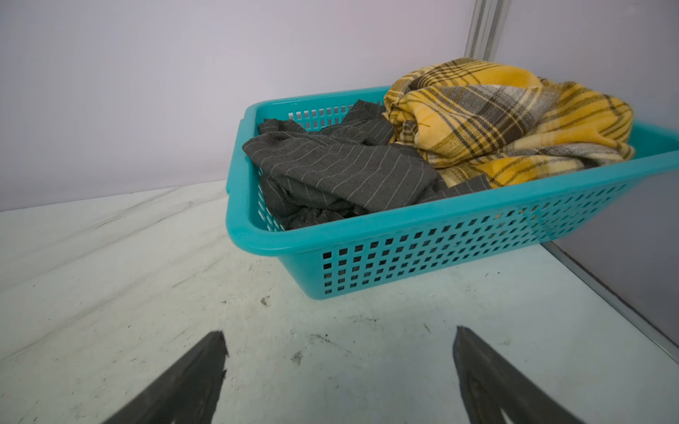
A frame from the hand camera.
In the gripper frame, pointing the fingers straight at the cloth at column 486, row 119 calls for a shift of 14.9 centimetres right and 5.4 centimetres up.
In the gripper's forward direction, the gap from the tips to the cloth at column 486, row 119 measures 17.8 centimetres.
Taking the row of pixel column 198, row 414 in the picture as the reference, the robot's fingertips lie above it.
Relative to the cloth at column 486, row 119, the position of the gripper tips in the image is lower.
